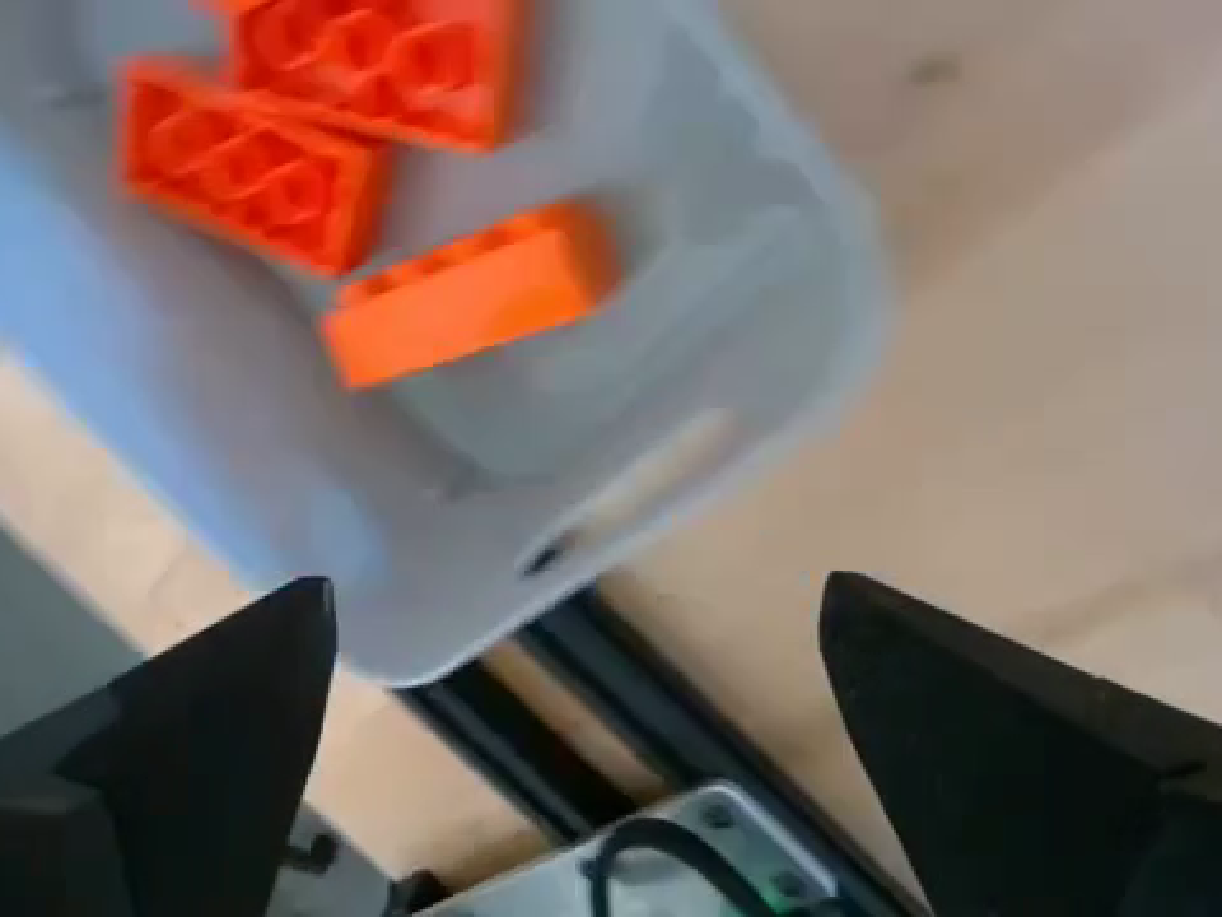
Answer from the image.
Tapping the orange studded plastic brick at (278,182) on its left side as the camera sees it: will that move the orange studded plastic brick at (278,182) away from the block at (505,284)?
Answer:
no
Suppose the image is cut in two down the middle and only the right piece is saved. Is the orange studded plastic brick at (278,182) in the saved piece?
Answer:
no
